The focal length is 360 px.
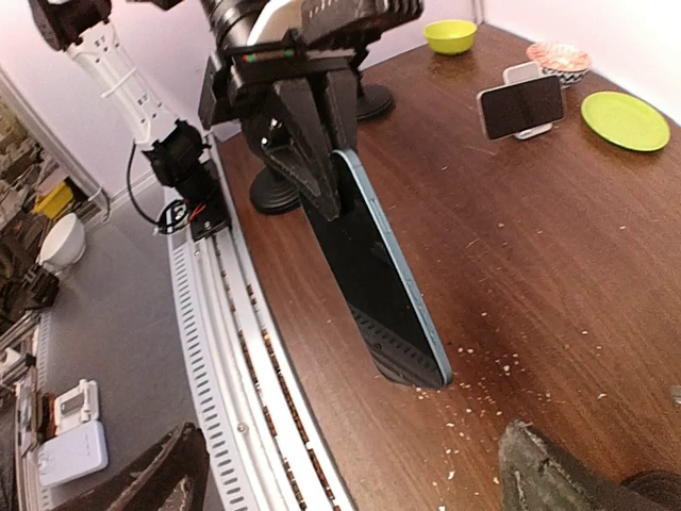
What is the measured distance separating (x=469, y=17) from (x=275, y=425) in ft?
3.20

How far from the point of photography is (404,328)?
0.20 metres

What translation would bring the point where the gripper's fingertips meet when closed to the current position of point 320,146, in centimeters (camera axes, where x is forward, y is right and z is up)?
(9.4, -1.5, 11.1)

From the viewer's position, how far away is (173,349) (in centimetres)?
42.5

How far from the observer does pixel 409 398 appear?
0.32 metres

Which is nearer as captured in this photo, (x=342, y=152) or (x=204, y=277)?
(x=342, y=152)

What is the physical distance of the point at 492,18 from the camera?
0.73m

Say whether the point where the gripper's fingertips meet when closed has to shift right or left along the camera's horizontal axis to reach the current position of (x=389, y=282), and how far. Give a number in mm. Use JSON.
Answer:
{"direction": "right", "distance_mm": 23}

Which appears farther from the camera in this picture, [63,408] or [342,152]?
[63,408]

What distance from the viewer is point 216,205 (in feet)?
1.82

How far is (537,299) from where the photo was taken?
337 mm

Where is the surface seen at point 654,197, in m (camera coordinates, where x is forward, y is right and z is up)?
(0.350, 0.407, 0.073)

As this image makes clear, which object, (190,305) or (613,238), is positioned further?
(190,305)

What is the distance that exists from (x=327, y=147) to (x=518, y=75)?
0.39 meters

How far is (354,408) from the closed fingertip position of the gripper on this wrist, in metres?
0.26

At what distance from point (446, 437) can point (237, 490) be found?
21.6 cm

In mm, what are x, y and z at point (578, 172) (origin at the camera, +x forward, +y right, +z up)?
(408, 312, 107)

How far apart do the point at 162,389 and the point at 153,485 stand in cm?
40.0

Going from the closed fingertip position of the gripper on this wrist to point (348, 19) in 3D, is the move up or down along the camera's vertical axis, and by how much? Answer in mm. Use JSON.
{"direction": "up", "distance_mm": 148}

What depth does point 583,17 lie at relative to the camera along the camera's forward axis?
1.598 ft

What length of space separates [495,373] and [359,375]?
13.5 cm

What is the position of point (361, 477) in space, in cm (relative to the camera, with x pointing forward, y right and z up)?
(28.9, 1.4, -20.7)

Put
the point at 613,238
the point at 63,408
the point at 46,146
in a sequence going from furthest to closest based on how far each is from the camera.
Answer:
the point at 46,146
the point at 63,408
the point at 613,238

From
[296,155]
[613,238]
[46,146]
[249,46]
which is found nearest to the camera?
[249,46]

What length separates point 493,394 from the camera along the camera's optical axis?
0.982 feet

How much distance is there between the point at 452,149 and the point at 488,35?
0.43 meters

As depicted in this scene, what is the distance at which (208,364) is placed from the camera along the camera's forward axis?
399mm
